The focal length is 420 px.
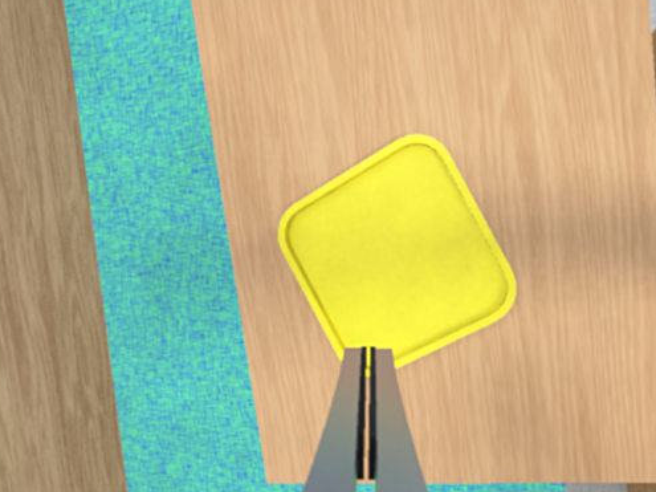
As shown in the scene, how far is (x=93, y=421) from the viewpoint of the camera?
0.677 meters

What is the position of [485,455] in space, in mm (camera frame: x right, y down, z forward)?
(160, 211, 387)

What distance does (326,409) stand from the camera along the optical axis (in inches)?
17.30

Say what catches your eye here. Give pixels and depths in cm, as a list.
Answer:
- tray (398,253): 40.8 cm

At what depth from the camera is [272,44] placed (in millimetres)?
448

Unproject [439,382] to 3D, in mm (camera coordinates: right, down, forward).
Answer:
(114, 139, 400)

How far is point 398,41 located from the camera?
0.408 meters

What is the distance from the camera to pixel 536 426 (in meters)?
0.371

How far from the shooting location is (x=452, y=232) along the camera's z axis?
1.283ft

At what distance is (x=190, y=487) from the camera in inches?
19.60

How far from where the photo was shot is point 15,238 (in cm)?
60.4

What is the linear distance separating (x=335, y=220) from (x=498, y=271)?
6.61 inches
